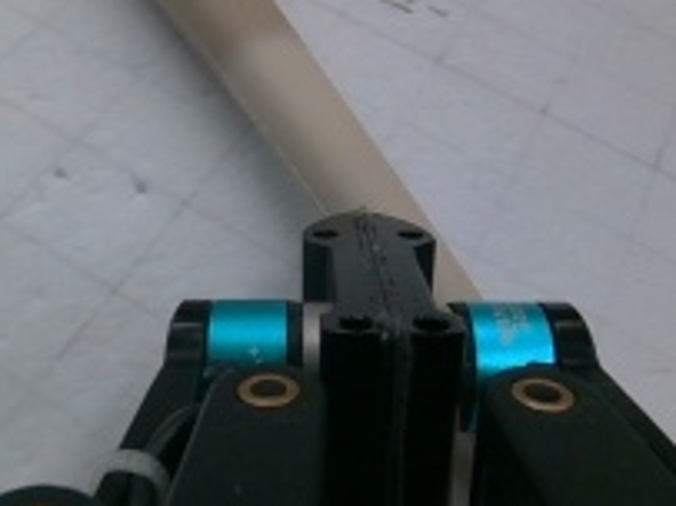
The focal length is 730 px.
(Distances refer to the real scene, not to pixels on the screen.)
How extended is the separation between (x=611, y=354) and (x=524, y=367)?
0.196 feet

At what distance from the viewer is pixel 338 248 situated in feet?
0.292

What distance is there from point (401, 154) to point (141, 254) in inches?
2.04

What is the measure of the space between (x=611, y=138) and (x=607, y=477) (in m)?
0.106

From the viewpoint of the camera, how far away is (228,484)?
54 millimetres

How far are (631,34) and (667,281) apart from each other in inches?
2.52

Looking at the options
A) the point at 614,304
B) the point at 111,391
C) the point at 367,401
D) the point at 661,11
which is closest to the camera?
the point at 367,401

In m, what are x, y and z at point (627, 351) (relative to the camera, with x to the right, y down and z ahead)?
(0.048, 0.016, 0.124)

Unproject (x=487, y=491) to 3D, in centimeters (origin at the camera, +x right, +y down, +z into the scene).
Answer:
(1.4, 2.2, 6.9)

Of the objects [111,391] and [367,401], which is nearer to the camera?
[367,401]

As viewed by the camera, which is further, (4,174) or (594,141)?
(594,141)

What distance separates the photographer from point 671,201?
0.143 m

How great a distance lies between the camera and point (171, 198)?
0.407 ft

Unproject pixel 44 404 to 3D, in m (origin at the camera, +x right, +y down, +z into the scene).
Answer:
(-0.043, 0.022, 0.103)

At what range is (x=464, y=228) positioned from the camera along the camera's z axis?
0.431 feet

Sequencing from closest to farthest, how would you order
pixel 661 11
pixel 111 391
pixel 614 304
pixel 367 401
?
pixel 367 401 < pixel 111 391 < pixel 614 304 < pixel 661 11

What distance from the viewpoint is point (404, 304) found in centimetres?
7.7

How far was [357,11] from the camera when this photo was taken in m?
0.156

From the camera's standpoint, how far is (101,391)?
10.5cm

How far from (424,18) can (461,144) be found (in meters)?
0.035

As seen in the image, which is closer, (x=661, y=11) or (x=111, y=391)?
(x=111, y=391)

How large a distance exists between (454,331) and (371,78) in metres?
0.086

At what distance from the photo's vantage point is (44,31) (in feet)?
0.454
